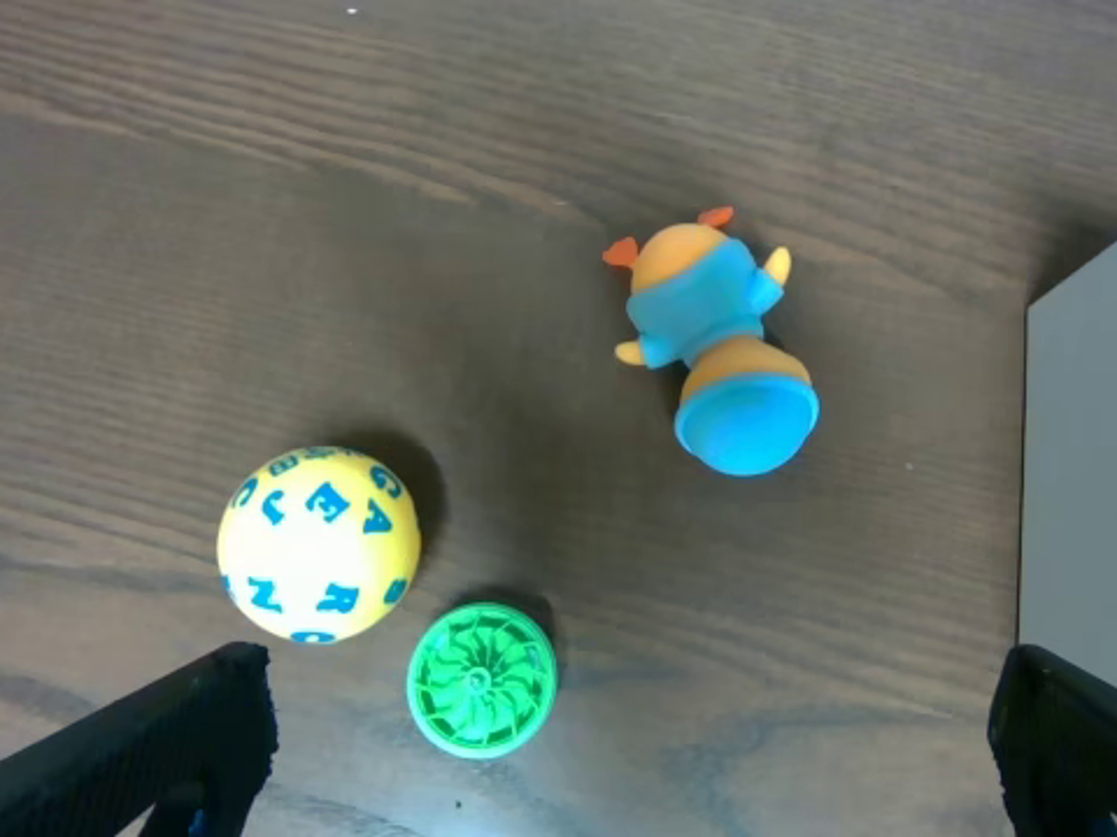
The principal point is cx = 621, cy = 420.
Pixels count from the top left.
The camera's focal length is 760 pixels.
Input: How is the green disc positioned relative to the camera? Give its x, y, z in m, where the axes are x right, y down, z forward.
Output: (-0.048, 0.090, 0.258)
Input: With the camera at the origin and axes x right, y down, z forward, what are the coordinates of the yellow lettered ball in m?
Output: (-0.094, 0.038, 0.234)
